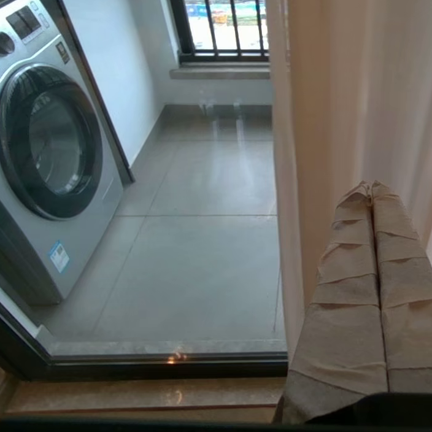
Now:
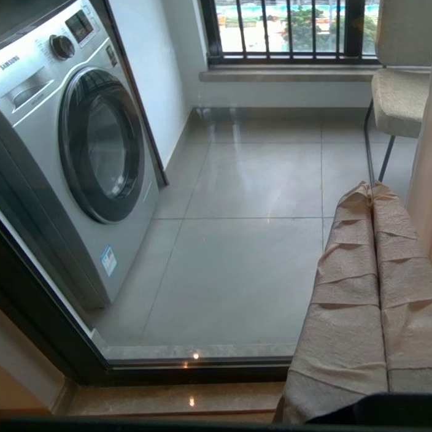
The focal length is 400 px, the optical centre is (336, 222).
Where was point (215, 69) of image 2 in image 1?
[187, 66]
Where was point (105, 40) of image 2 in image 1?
[56, 36]
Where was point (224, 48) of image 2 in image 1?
[196, 46]
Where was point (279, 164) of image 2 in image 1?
[247, 162]
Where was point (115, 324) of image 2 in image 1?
[66, 320]
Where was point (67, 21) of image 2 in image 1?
[9, 17]
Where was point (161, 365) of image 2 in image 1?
[104, 361]
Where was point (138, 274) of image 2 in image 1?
[96, 271]
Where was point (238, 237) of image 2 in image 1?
[199, 235]
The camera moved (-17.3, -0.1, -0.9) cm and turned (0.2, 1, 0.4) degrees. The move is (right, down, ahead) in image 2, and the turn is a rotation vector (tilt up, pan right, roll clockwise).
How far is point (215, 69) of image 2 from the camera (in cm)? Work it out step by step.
Match in image 1: (187, 66)
Lens distortion: small
Without the rotation = (187, 66) rotated by (-0.2, -1, -0.4) degrees = (178, 68)
Parallax in x = 178 − 215 = -37 px
Pixels from centre = 178 − 336 = -158 px
Depth = (focal length × move right − pixels from centre × move ahead) / parallax = (400 × (-17.3) − (-158) × (-0.9)) / (-37) = (-6920 − 142.2) / (-37) = -7062.2 / (-37) = 190.9 cm
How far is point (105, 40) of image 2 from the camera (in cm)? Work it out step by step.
Match in image 1: (56, 36)
Lens distortion: too large to triangulate
Estimated depth ≈ 117.1 cm
